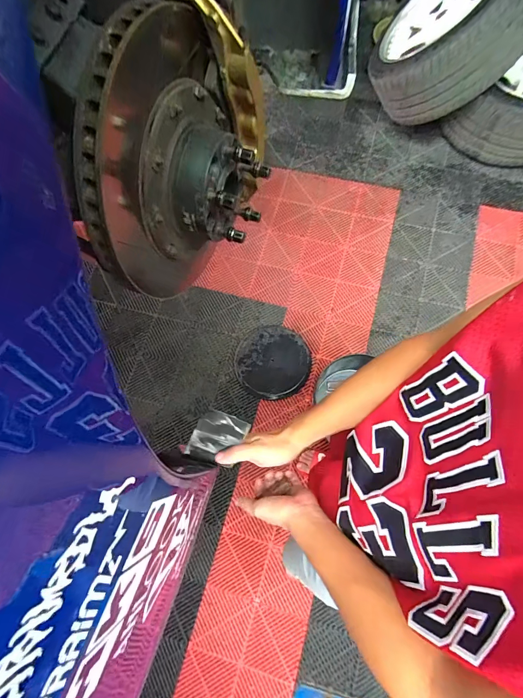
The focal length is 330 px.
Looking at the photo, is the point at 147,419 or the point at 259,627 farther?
the point at 147,419

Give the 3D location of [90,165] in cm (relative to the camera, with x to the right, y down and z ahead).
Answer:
(-18.4, -19.7, 37.3)

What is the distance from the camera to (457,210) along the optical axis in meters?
1.620

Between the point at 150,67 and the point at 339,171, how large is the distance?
1469mm

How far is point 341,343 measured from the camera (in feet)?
4.860

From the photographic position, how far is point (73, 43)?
39.0 centimetres

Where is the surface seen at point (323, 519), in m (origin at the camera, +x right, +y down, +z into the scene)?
(0.088, 0.243, 0.459)

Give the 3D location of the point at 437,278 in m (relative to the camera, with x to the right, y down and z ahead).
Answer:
(0.825, -0.325, 1.540)

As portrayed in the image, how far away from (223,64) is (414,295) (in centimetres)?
130.8

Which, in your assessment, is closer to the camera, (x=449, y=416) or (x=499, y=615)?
(x=499, y=615)

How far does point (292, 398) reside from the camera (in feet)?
4.657

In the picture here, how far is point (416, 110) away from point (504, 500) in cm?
180.2

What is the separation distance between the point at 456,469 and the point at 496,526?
7.3 cm

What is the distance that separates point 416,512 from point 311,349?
1174 mm

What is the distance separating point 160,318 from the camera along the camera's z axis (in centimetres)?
153.7

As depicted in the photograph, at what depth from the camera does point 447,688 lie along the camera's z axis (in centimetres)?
25.0

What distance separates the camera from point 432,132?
1.679m

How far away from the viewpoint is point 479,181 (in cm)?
164.8

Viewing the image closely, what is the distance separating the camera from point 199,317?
5.139 feet

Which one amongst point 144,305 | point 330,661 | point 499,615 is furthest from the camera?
point 144,305

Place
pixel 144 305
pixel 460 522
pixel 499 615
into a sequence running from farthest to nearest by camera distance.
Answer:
pixel 144 305 → pixel 460 522 → pixel 499 615

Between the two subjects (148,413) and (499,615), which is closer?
(499,615)

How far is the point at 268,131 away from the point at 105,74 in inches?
74.62
